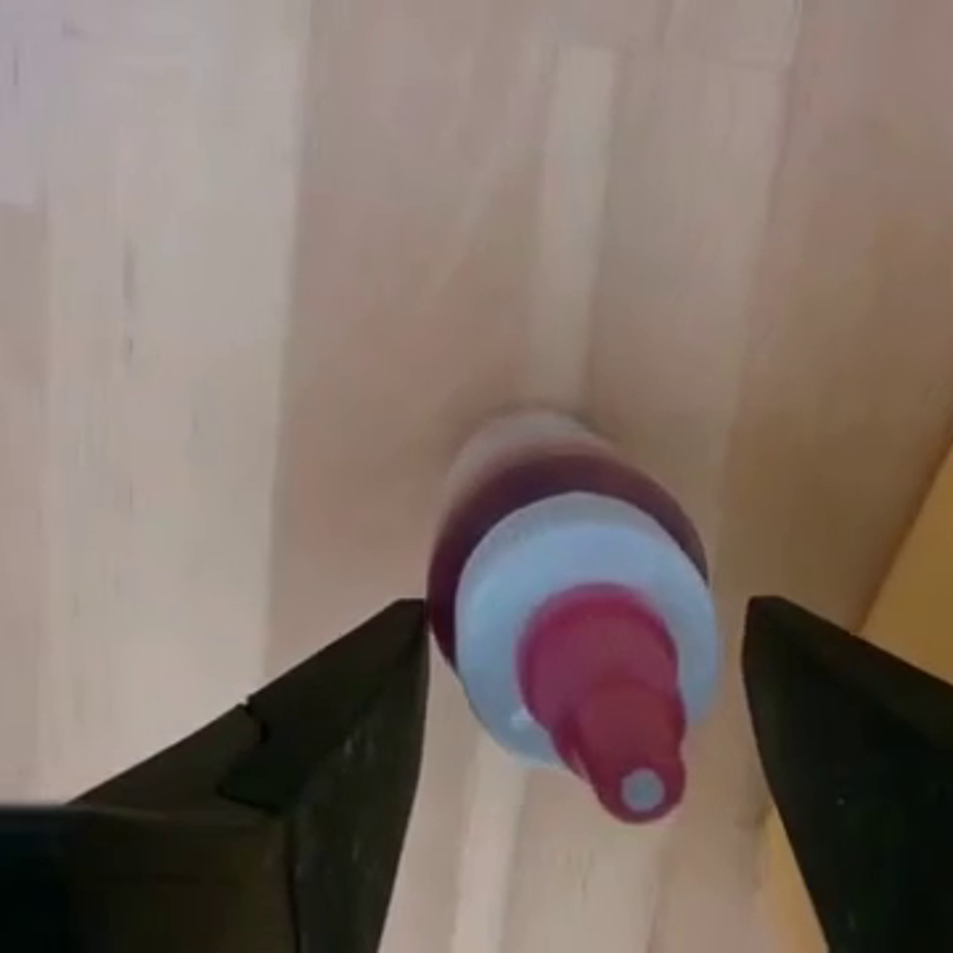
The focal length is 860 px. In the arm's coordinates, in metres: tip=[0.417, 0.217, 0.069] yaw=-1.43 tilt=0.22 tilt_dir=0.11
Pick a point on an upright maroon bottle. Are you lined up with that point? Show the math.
Upright maroon bottle: at (573, 626)
Going straight down, the gripper lands at: (598, 636)
Error right in the image ≈ -0.006 m
Error up in the image ≈ 0.011 m
Image right, in the arm's axes = (cos(yaw), sin(yaw)) = (cos(-1.43), sin(-1.43)) = (0.140, -0.990)
Image up, in the arm's axes = (-sin(yaw), cos(yaw)) = (0.990, 0.140)
Move = error right × image right + error up × image up = -0.006 × (0.140, -0.990) + 0.011 × (0.990, 0.140) = (0.010, 0.007) m
Target = tip + move = (0.417, 0.217) + (0.010, 0.007) = (0.427, 0.224) m
Length of the move = √(0.010² + 0.007²) = 0.012 m
Lined up (within 0.02 m)? 0.012 < 0.02, so yes
